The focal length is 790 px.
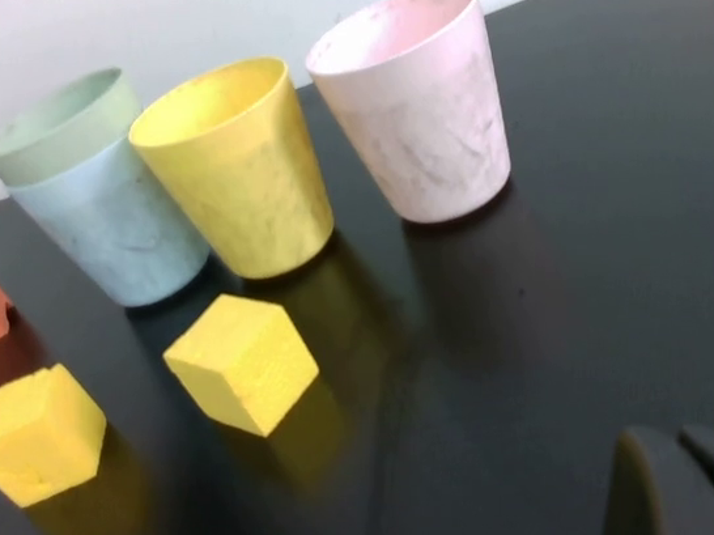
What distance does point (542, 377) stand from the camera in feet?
0.78

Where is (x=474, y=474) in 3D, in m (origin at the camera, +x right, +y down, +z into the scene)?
(0.032, 0.057, 0.220)

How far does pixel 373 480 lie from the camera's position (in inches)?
9.13

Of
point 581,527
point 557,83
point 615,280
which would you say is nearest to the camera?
point 581,527

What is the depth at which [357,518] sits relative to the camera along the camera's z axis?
0.22 meters

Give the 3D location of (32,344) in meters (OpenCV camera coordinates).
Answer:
(-0.160, 0.038, 0.389)

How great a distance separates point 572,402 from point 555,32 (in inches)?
10.02

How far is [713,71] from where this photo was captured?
1.078 feet

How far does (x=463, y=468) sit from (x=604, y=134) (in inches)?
6.55

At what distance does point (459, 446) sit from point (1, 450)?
0.16 metres

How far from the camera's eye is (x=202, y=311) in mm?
347

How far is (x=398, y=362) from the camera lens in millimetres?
267

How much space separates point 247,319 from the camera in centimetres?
26.6

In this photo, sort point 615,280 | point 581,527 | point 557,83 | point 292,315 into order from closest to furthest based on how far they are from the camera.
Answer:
1. point 581,527
2. point 615,280
3. point 292,315
4. point 557,83

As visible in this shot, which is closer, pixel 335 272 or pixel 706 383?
pixel 706 383

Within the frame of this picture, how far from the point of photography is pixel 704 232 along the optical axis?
258 millimetres

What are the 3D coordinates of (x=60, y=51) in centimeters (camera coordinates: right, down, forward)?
(-21.2, -15.5, 56.6)

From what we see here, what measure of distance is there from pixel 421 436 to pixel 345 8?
37.7 cm

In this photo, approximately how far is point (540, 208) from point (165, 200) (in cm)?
15.7

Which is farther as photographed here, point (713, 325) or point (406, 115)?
point (406, 115)

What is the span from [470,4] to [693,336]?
0.14 m

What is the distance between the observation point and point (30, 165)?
315mm

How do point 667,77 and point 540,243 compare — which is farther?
point 667,77
